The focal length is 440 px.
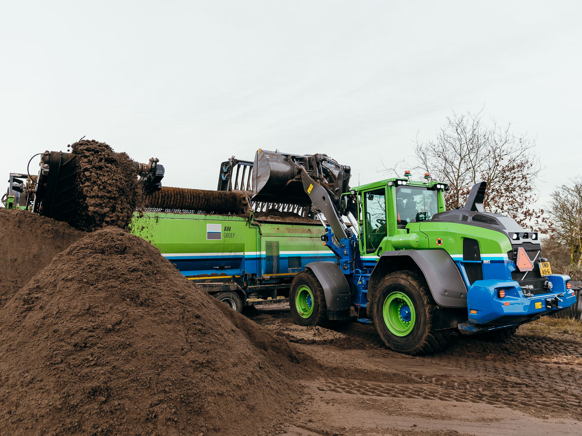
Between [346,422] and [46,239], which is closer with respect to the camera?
[346,422]

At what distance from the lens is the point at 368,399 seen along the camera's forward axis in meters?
4.16

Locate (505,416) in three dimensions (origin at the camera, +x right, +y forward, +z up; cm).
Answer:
(186, 379, -173)

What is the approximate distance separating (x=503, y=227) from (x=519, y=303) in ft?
3.35

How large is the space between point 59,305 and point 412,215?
5080mm

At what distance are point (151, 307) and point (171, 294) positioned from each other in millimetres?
272

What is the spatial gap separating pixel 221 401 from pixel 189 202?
6053 mm

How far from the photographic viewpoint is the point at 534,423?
11.9ft

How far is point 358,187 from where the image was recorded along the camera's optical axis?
24.4 feet

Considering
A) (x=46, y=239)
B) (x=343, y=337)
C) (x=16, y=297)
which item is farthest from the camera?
(x=343, y=337)

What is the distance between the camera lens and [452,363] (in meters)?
5.65

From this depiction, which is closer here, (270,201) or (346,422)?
(346,422)

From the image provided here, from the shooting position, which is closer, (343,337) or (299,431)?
(299,431)

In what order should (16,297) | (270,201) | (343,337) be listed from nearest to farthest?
(16,297) < (343,337) < (270,201)

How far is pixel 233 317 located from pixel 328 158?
4.88 metres

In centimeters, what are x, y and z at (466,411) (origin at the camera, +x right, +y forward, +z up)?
(157, 390, -172)

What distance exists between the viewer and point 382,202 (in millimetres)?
7045

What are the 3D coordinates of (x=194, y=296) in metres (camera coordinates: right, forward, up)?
(-0.94, 4.37, -0.77)

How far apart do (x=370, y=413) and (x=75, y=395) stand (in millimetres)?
2347

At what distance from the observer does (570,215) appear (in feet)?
62.1

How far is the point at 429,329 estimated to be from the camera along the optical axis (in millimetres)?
5756

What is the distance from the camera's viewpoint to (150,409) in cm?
311

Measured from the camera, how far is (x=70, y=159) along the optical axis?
5.43m
